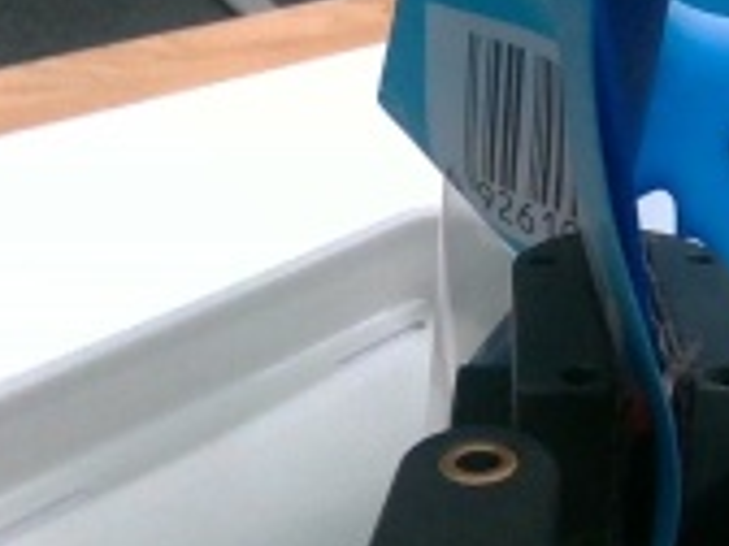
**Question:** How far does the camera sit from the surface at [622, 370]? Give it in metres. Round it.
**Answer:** about 0.08 metres

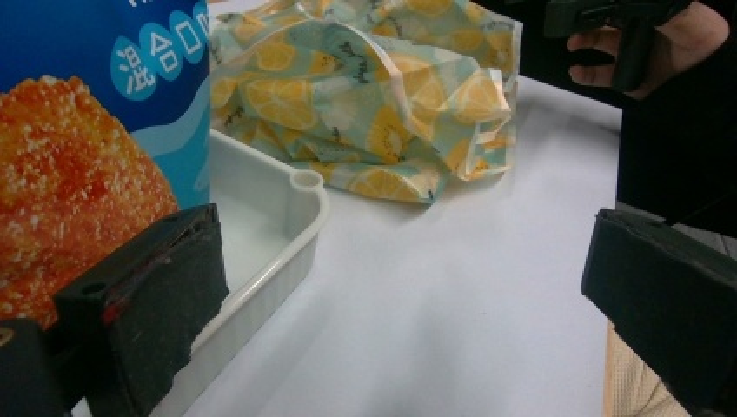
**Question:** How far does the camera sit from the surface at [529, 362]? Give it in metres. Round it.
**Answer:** about 0.17 metres

